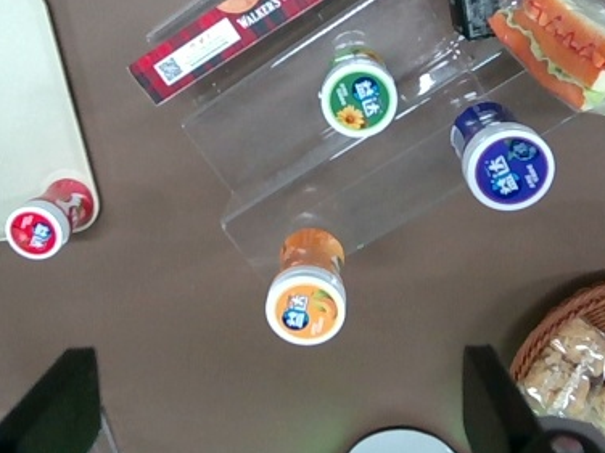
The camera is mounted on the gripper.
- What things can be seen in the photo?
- Four small bottles, clear stepped stand, hot dog or sandwich, basket of wrapped food, patterned box, black gripper fingers
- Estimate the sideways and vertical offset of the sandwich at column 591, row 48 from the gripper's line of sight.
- 16.1 cm right and 7.9 cm up to line up with the sandwich at column 591, row 48.
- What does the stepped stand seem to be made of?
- It seems to be made of clear plastic.
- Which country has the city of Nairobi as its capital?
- Kenya
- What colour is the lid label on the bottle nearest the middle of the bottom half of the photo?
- The label on its lid is mostly orange.
